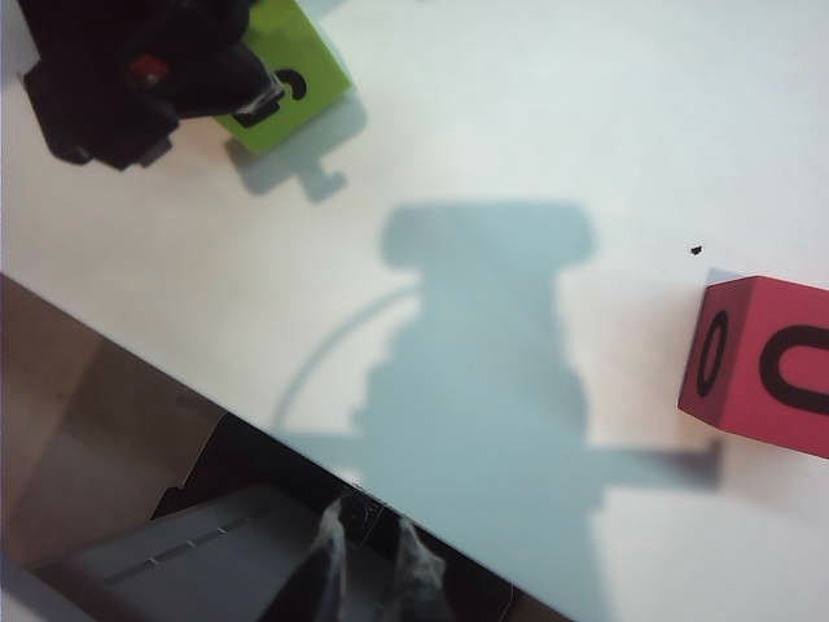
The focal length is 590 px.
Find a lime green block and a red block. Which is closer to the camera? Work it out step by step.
Lime green block: at (280, 35), depth ≈ 21.3 cm
Red block: at (755, 382), depth ≈ 18.3 cm
Comparison: 18.3 < 21.3
Closer: red block
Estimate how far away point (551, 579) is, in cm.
23.8
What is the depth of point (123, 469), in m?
1.104
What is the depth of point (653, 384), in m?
0.235
